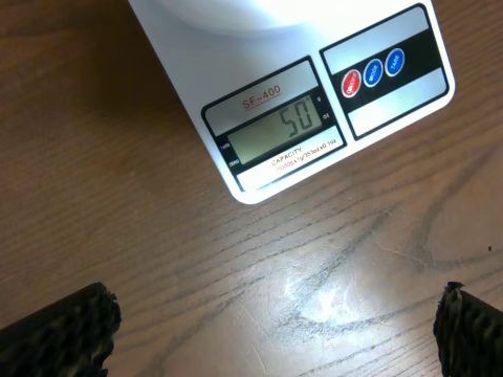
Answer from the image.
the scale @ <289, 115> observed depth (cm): 19.0
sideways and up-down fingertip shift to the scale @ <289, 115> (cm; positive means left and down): -0.5, -2.5
